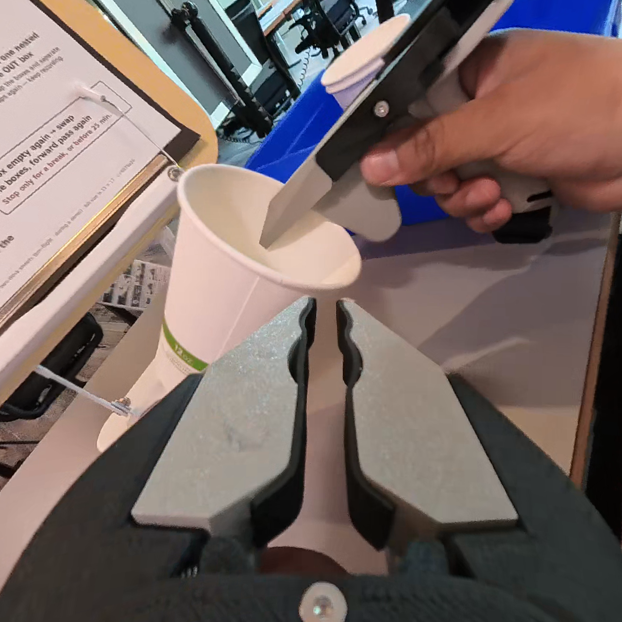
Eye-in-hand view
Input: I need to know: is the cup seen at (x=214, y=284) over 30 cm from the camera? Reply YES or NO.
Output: NO.
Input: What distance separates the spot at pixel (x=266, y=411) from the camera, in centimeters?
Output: About 8.4 cm.
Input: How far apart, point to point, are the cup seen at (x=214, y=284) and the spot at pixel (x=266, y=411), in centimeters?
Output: About 8.9 cm.
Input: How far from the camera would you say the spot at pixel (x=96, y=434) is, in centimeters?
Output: About 43.8 cm.
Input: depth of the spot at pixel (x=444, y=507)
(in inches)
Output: About 2.5 in.
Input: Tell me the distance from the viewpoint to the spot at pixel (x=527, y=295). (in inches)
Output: About 9.5 in.
